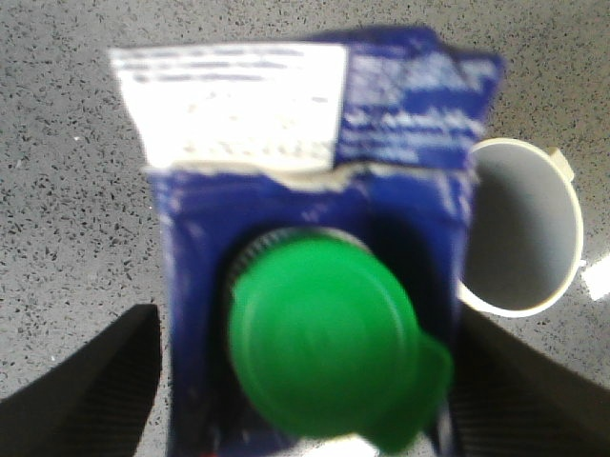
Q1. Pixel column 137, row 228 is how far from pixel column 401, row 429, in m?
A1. Pixel column 137, row 228 lies at a distance from pixel column 401, row 429 of about 0.209 metres.

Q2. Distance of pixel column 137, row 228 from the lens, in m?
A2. The estimated depth of pixel column 137, row 228 from the camera is 0.261 metres.

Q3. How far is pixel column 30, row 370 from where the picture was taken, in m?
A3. Pixel column 30, row 370 lies at roughly 0.237 metres from the camera.

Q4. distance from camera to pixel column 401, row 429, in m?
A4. Pixel column 401, row 429 appears at a camera distance of 0.087 metres.

